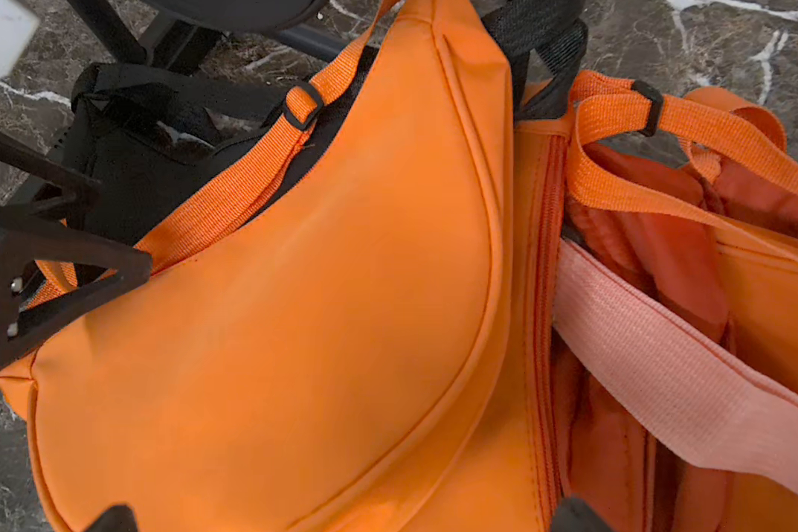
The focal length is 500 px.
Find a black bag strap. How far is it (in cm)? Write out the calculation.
Location: (537, 23)
Endpoints: (487, 29), (584, 23)
Span in pixels = √((584 - 487)² + (29 - 23)²) = 97 px
Actual span ≈ 4.8 cm
Depth = focal length · actual span / span in pixels = 500 · 4.8 / 97 = 24.7 cm
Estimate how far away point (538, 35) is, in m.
0.237
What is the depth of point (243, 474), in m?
0.170
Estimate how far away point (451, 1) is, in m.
0.239
